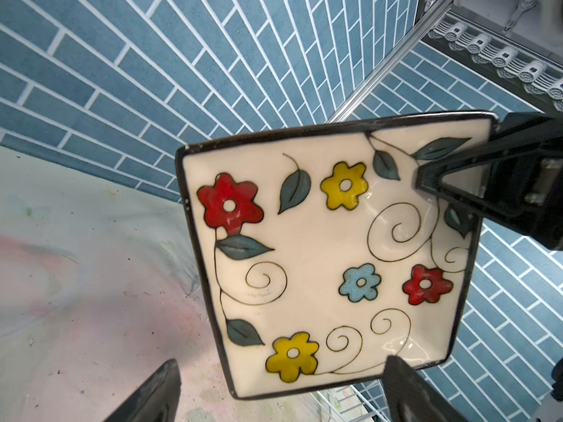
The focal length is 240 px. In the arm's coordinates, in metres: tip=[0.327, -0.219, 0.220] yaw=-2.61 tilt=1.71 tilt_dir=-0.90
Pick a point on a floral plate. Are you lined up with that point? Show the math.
Floral plate: at (317, 255)
Where the gripper would land if lowered straight down: below the image
Gap right in the image ≈ 0.010 m
Gap up in the image ≈ 0.080 m
Image right, in the arm's axes = (cos(yaw), sin(yaw)) = (cos(-2.61), sin(-2.61)) = (-0.862, -0.507)
Image up, in the arm's axes = (-sin(yaw), cos(yaw)) = (0.507, -0.862)
Move = gap right · image right + gap up · image up = 0.010 · (-0.862, -0.507) + 0.080 · (0.507, -0.862) = (0.032, -0.074) m
Target = tip + move = (0.327, -0.219) + (0.032, -0.074) = (0.359, -0.293) m
Length of the move = √(0.032² + (-0.074)²) = 0.081 m
Lined up (within 0.02 m)? 0.081 ≥ 0.02, so no
